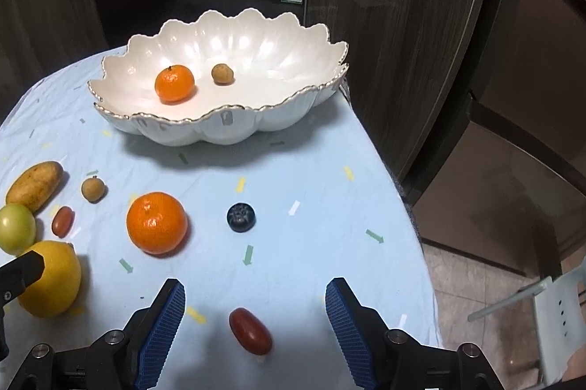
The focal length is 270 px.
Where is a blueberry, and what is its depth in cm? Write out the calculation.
Pixel: (241, 217)
Endpoints: (234, 204), (247, 230)
Span in the image = √((247 − 234)² + (230 − 204)²) = 29 px
Physical span ≈ 2.2 cm
Depth = focal length × physical span ÷ span in the image = 270 × 2.2 ÷ 29 = 20.5 cm
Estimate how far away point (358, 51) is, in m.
0.461
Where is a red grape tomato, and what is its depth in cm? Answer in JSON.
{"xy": [251, 331], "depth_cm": 15.1}
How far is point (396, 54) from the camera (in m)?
0.428
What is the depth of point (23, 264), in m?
0.110
